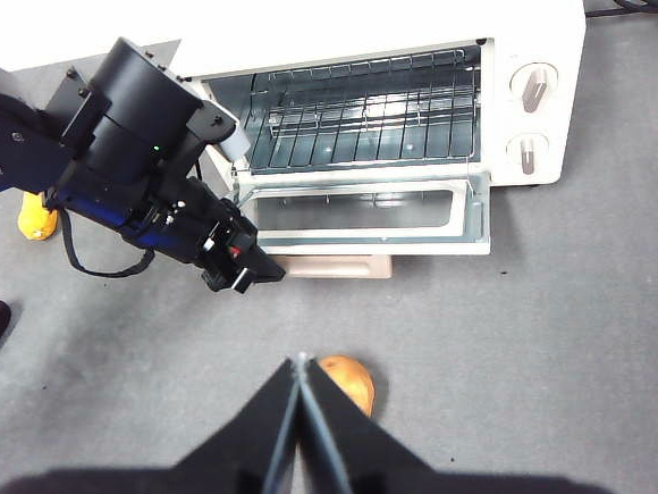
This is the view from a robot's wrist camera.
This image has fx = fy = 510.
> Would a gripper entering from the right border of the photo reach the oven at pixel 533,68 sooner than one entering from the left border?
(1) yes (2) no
(1) yes
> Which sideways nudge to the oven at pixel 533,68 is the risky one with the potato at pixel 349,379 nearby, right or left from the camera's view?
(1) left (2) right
(1) left
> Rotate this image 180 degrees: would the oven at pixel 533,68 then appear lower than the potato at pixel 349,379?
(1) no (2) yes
(2) yes
